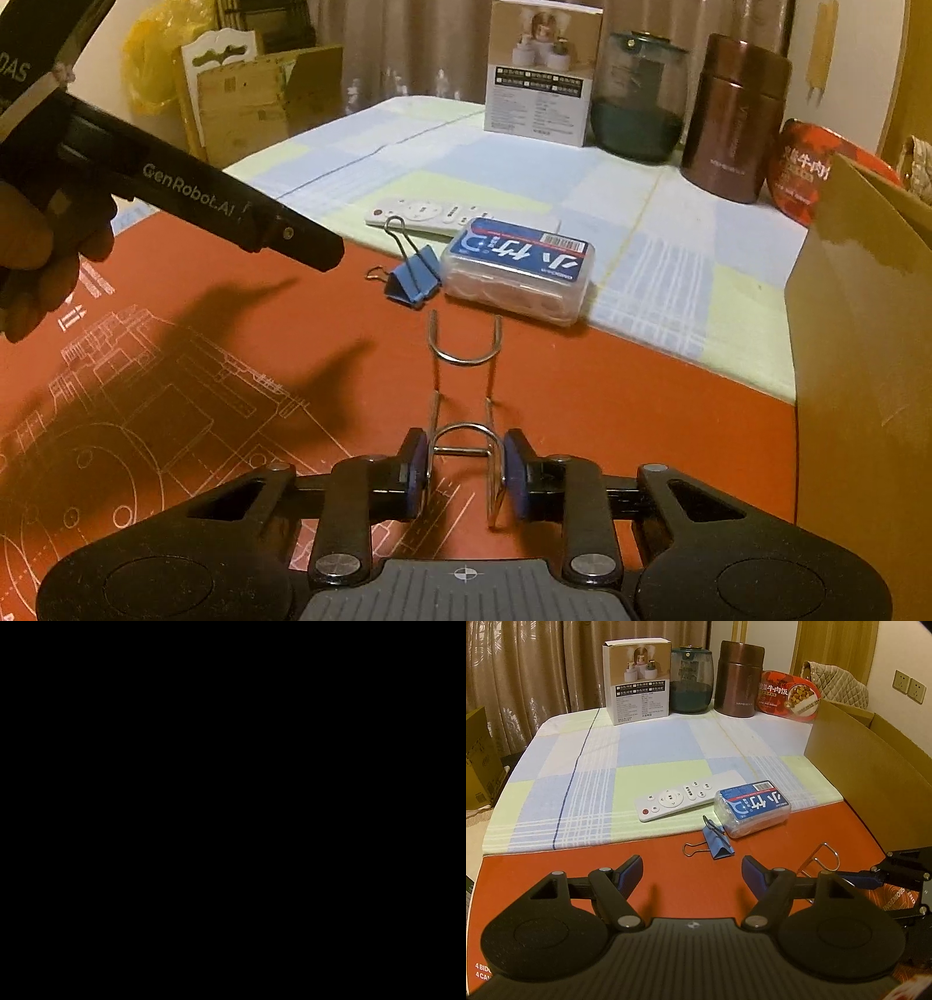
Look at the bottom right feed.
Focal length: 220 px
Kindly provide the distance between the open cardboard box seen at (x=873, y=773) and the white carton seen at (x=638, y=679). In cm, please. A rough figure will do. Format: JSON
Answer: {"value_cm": 46}
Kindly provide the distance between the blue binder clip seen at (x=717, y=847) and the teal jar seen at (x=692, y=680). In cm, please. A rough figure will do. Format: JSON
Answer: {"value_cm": 39}
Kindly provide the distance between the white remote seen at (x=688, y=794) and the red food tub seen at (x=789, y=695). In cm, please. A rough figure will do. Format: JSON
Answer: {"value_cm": 47}
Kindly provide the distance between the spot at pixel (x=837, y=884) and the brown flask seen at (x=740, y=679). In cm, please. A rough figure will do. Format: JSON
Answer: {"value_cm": 50}
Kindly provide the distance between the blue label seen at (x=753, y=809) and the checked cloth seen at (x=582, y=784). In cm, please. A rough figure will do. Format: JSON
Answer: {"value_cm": 24}
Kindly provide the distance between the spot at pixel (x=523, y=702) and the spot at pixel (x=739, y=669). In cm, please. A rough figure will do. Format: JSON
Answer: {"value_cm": 137}
